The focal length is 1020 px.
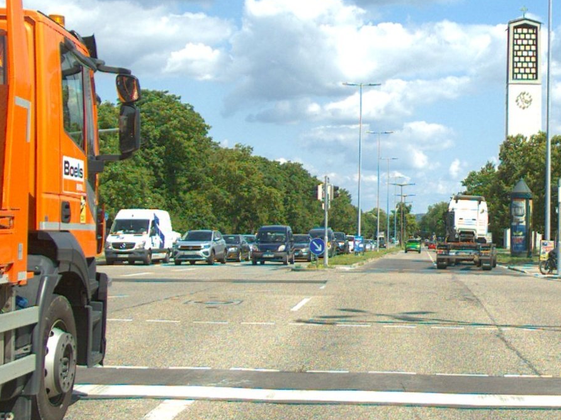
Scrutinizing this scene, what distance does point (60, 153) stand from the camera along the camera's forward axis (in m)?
7.52

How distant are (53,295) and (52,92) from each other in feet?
4.52

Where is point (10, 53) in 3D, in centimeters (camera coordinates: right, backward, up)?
(-185, -736, 103)

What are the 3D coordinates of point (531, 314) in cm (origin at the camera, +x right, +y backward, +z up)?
(425, -1694, -169)

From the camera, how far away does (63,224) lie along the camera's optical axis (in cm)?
778

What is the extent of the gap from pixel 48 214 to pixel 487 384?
4436 millimetres

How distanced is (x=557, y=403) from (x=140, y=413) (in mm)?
3481

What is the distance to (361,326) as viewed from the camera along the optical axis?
1480 cm

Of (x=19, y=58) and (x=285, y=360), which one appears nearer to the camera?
(x=19, y=58)

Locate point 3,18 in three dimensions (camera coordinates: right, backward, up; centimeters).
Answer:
(-192, -746, 128)

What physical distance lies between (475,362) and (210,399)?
11.8ft

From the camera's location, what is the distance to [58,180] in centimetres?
749

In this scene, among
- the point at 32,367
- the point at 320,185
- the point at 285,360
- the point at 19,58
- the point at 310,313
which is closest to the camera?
the point at 32,367

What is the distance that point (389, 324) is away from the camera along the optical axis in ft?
49.4

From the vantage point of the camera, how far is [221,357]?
11288mm

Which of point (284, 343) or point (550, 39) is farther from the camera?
point (550, 39)

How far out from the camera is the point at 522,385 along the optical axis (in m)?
9.44

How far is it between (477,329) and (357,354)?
11.1 feet

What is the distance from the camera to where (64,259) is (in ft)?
24.2

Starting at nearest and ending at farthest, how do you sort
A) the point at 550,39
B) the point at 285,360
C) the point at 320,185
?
1. the point at 285,360
2. the point at 320,185
3. the point at 550,39

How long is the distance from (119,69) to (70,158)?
1059mm

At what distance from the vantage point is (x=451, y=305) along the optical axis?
1857 centimetres

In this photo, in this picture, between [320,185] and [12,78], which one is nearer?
[12,78]
